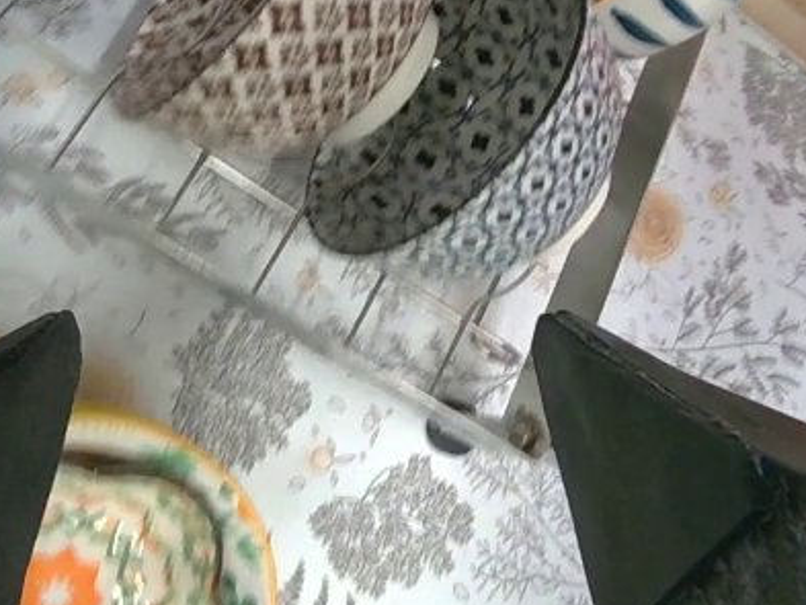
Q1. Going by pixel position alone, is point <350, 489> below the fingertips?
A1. yes

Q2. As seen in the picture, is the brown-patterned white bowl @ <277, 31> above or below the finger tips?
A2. above

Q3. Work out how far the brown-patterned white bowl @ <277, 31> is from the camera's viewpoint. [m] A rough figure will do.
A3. 0.19 meters

